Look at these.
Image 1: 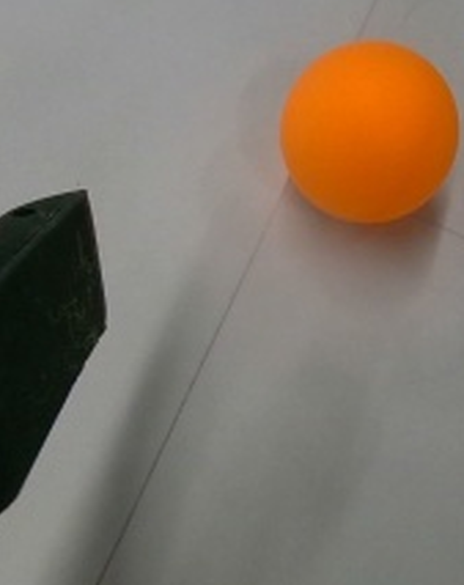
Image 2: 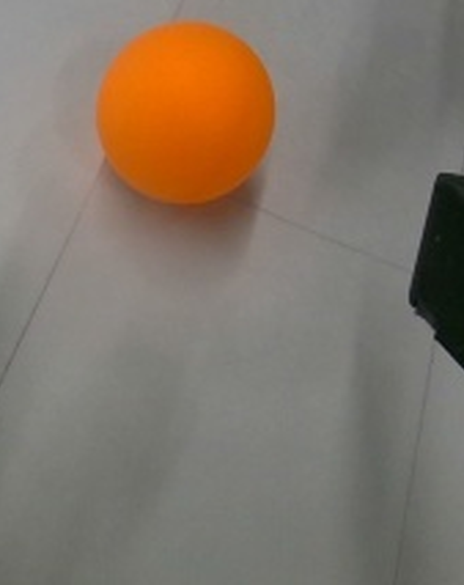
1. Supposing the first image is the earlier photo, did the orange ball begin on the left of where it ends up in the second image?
no
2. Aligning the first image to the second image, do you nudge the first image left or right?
left
